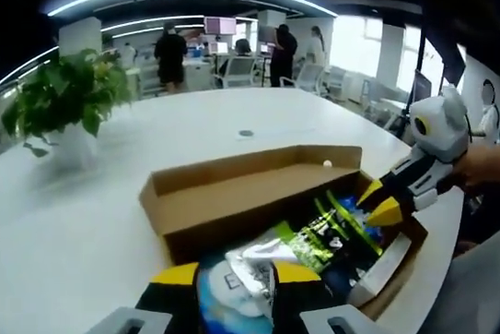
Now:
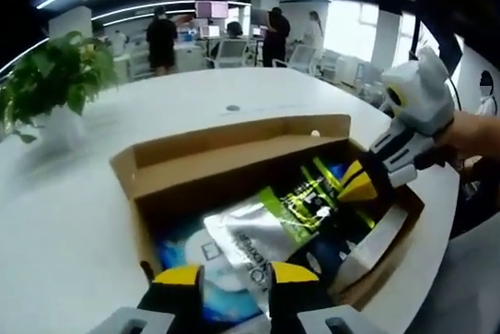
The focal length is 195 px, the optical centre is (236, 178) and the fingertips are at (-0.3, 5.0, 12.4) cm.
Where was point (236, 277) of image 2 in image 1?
[255, 304]
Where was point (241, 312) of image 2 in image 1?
out of view
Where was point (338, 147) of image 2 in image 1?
[349, 179]
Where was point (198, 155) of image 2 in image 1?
[217, 184]
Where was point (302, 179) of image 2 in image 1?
[315, 212]
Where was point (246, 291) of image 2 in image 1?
[263, 316]
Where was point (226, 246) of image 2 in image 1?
[246, 277]
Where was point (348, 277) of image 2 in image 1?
[357, 300]
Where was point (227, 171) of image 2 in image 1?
[249, 209]
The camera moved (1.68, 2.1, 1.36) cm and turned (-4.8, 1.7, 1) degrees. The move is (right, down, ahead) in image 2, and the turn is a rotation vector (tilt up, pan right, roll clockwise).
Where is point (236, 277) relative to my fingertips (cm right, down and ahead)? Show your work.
Match in image 1: (255, 304)
Lens distortion: too large to triangulate
Depth by eye ≈ 16.2 cm
Right of the camera ≈ 0.0 cm
Down from the camera ≈ 9.0 cm
From the fingertips = (right, down, depth) − fingertips = (0.0, 9.0, 16.2) − (-0.3, 5.0, 12.4) = (0.3, 4.0, 3.8) cm
Would closing now pinch that exact spot? no
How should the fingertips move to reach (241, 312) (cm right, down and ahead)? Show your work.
Match in image 1: out of view, so can't triangulate
Depth by eye ≈ 14.3 cm
Right of the camera ≈ 0.5 cm
Down from the camera ≈ 11.8 cm
From the fingertips = (right, down, depth) − fingertips = (0.5, 11.8, 14.3) − (-0.3, 5.0, 12.4) = (0.8, 6.8, 1.9) cm
Would closing now pinch that exact spot? no
